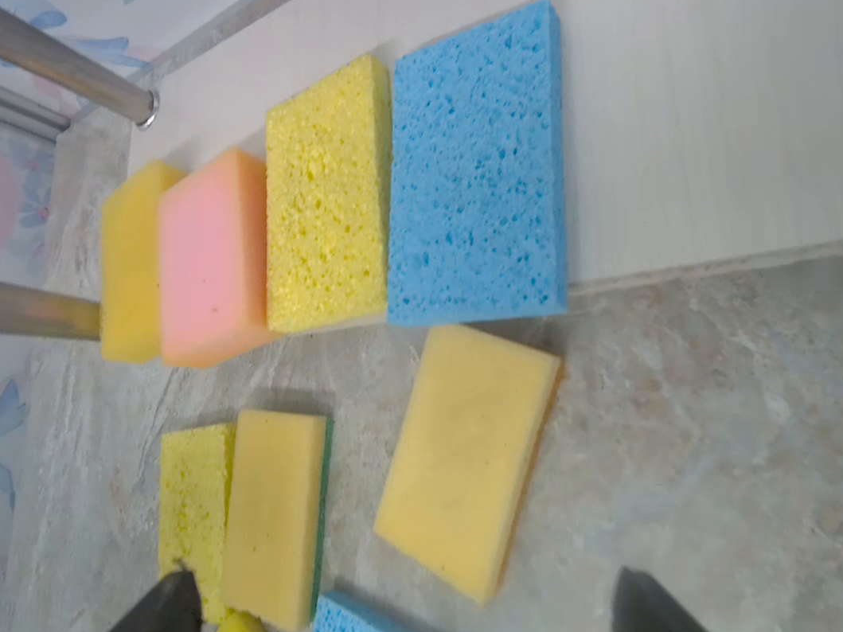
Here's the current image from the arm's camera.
### The blue sponge at <474, 239>, length end to end?
12.1cm

### Of the two, the blue sponge at <474, 239> and the orange-backed yellow sponge at <130, 212>, which is closest to the camera?
the blue sponge

### how far is the blue sponge at <474, 239> from the orange-backed yellow sponge at <130, 212> in real life
24.9cm

